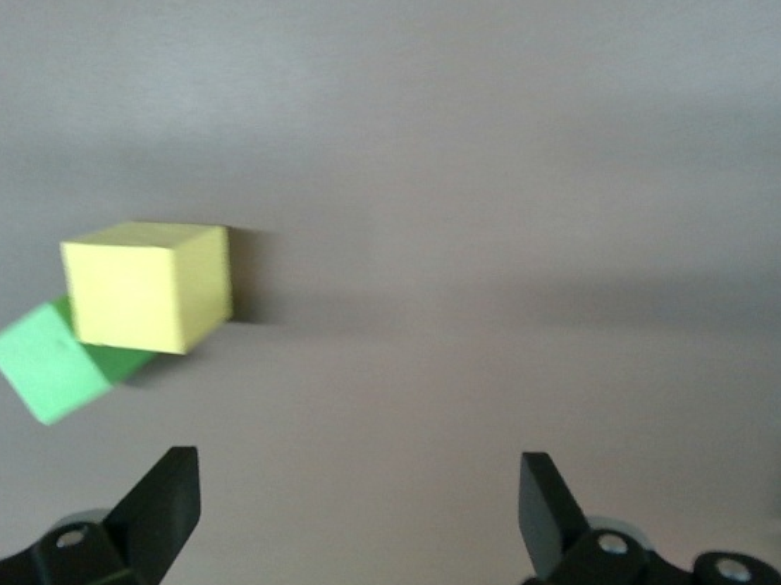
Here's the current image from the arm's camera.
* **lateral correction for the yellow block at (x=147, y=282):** left
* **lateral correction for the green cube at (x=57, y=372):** left
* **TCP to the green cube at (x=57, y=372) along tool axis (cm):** 15.1
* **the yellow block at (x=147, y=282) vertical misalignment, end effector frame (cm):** up: 4.7
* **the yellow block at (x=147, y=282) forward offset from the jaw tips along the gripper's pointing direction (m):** 0.127
